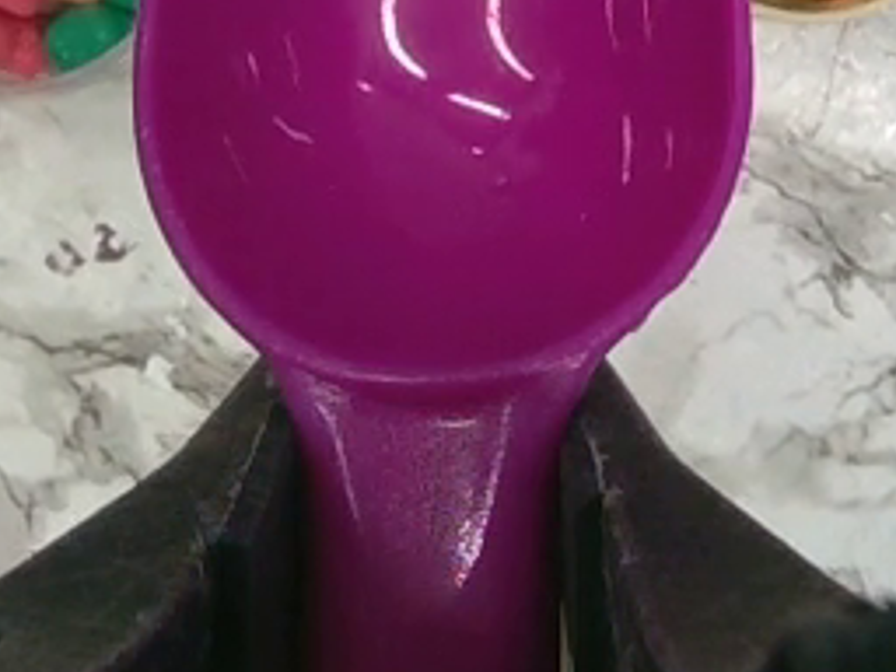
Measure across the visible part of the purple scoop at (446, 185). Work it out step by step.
Actual size ≈ 5.4 cm
Opposite edges: (148, 185), (729, 185)
Size in the image = 729 - 148 = 581 px
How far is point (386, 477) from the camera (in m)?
0.116
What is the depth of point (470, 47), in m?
0.144
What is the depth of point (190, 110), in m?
0.132
